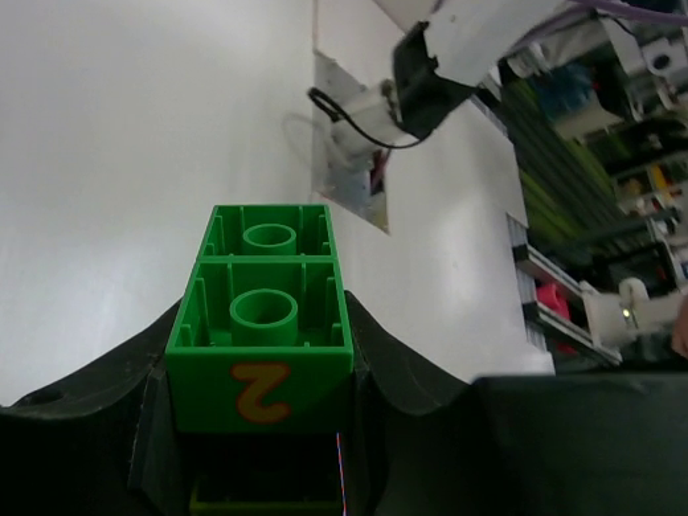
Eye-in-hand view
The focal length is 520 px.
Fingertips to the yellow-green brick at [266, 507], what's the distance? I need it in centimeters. 5.7cm
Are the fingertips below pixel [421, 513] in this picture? no
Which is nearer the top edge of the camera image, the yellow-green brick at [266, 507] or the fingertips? the fingertips
